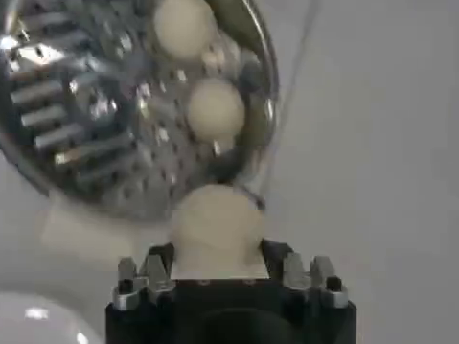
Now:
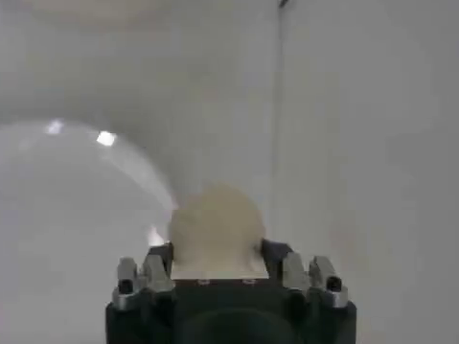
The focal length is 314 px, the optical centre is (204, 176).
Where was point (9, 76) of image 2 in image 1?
out of view
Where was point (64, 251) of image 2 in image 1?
out of view
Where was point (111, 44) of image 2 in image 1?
[93, 219]
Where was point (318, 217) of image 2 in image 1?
out of view
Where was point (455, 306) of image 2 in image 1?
out of view
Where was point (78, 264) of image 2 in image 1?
out of view
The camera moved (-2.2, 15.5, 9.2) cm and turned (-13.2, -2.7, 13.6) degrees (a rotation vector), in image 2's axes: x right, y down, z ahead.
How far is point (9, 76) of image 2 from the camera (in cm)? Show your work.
In image 1: out of view, so can't triangulate
Depth by eye ≈ 33.8 cm
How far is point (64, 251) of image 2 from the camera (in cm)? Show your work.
In image 1: out of view, so can't triangulate
Depth by eye ≈ 36.1 cm
